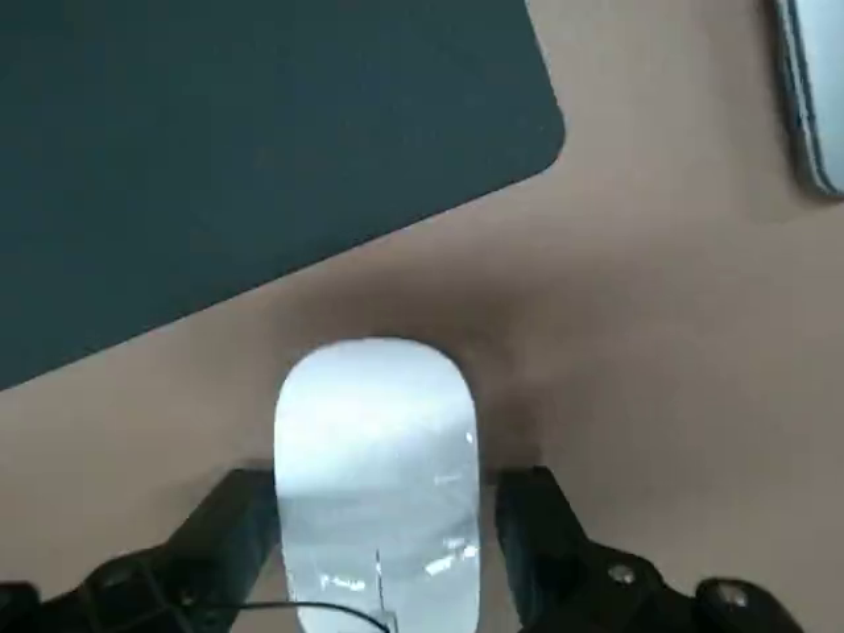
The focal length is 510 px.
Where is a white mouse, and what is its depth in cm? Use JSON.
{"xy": [376, 425], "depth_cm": 13.4}
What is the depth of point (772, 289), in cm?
14.2
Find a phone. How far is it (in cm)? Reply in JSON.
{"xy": [810, 23], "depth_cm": 12.2}
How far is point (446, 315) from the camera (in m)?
0.15
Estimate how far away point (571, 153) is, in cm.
13.8
